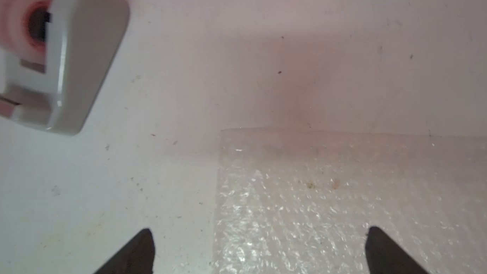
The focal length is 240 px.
To keep clear of the tape roll, should the operator jog the gripper to the right or left, as seen in the camera image? Return JSON.
=> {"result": "right"}
To get the tape roll out of the picture by the longest sideways route, do I slide it left or right? Return JSON.
=> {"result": "right"}
